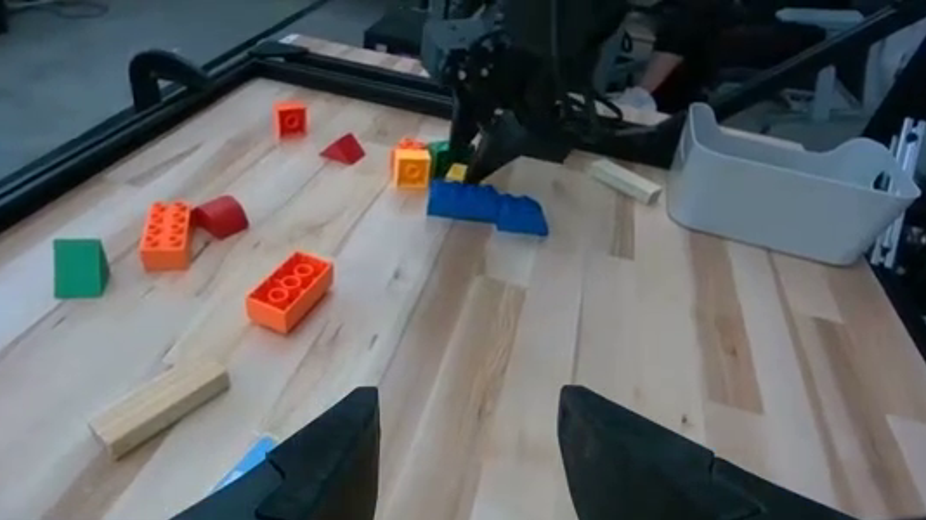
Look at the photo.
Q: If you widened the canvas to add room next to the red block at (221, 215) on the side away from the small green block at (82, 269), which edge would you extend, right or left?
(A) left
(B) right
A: B
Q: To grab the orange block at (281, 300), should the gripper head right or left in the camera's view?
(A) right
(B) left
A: B
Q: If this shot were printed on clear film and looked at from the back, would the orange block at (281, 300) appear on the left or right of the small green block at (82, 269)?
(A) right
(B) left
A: B
